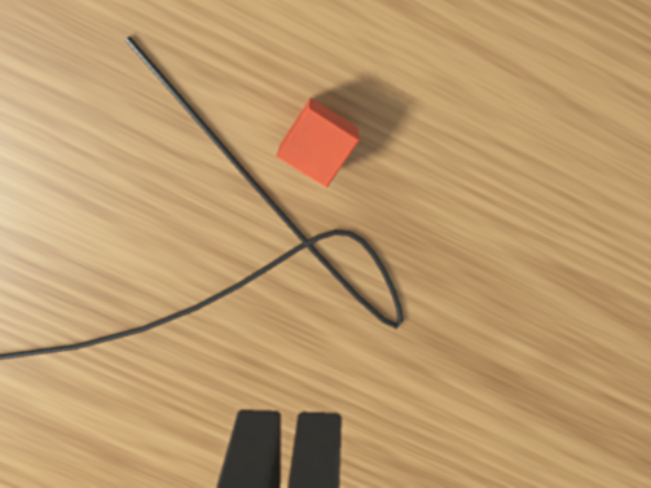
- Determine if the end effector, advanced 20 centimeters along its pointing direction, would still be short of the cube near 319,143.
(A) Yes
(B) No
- (A) Yes
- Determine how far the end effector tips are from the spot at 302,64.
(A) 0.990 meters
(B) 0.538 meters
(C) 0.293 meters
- (C) 0.293 meters
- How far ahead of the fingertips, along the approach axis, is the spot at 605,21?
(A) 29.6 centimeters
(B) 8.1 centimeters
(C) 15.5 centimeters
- (A) 29.6 centimeters
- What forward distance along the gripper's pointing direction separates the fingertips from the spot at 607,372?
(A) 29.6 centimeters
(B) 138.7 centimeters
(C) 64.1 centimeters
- (A) 29.6 centimeters
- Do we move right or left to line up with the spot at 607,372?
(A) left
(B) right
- (B) right
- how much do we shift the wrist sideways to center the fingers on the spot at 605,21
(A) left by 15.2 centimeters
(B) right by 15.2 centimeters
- (B) right by 15.2 centimeters
